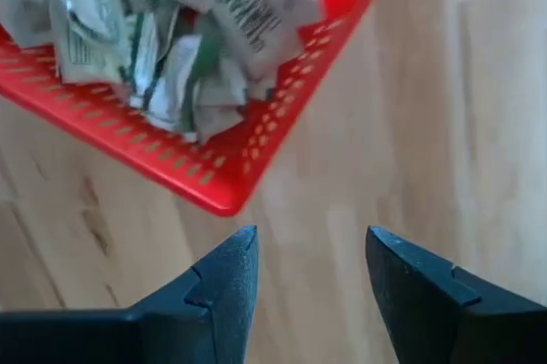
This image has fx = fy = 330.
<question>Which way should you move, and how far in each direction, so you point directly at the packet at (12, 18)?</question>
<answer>13.8 centimetres left, then 7.3 centimetres up</answer>
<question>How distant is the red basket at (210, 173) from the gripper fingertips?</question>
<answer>approx. 7.2 centimetres</answer>
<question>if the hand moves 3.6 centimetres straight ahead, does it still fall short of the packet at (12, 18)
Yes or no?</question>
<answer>yes</answer>
